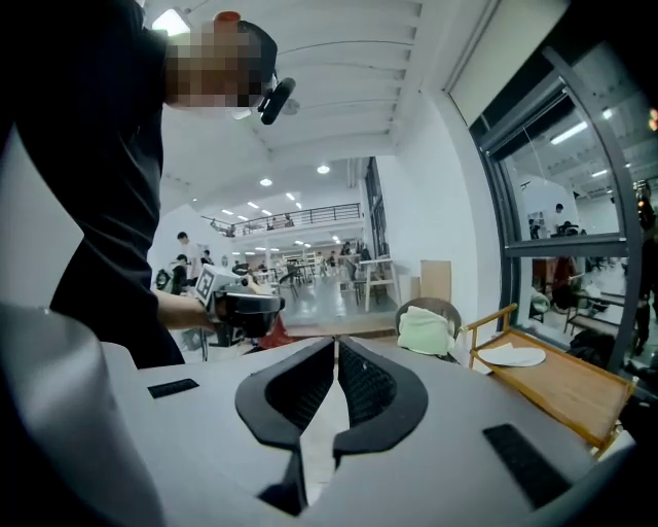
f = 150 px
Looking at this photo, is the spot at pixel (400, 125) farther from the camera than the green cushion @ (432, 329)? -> Yes.
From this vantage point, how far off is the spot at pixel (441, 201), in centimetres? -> The depth is 119.8 centimetres.
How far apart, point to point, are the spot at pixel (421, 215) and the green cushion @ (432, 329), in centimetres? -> The distance is about 129.6 centimetres.
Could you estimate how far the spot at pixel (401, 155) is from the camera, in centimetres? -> Estimated at 183.8 centimetres.
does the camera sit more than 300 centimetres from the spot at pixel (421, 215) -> No.
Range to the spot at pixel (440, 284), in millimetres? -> That's 1365 millimetres.
